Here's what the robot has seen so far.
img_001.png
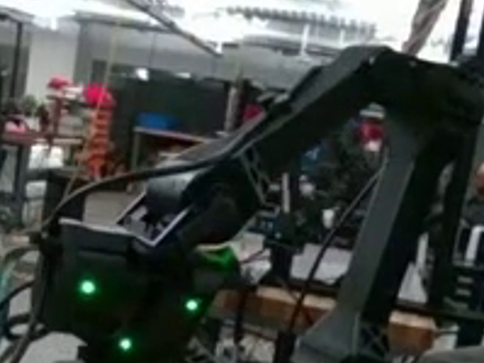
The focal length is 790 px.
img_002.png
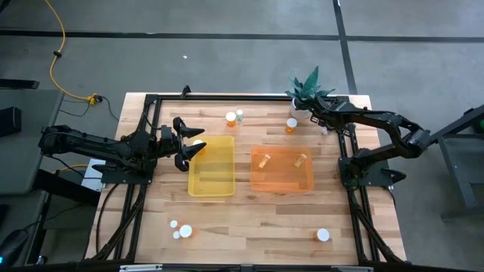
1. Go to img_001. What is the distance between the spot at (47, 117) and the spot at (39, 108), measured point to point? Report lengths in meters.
0.08 metres
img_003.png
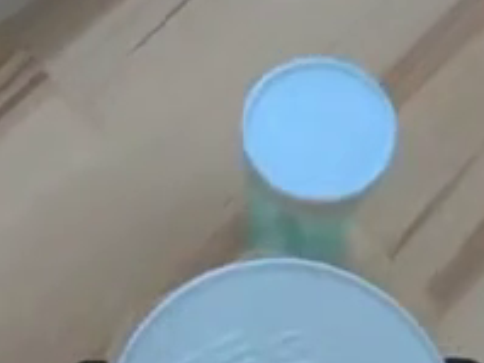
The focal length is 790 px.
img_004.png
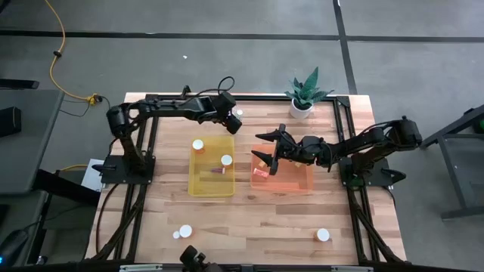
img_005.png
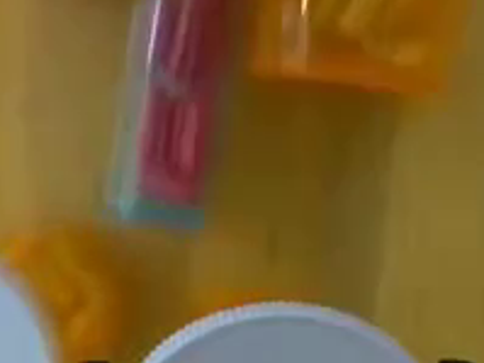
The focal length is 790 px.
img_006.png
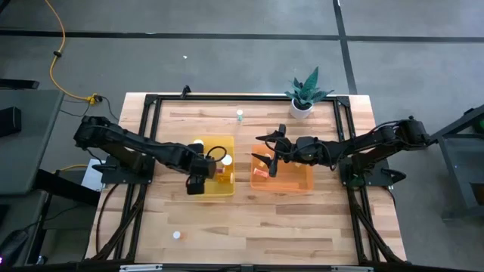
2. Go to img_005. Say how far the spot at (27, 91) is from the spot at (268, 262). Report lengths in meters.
0.07 metres
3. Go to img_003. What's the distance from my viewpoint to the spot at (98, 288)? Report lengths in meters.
0.19 metres
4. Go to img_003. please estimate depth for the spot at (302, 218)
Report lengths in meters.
0.14 metres
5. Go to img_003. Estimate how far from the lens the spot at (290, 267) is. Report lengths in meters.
0.10 metres
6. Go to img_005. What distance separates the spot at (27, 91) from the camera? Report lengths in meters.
0.20 metres
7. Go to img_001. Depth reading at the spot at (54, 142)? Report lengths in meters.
5.41 metres
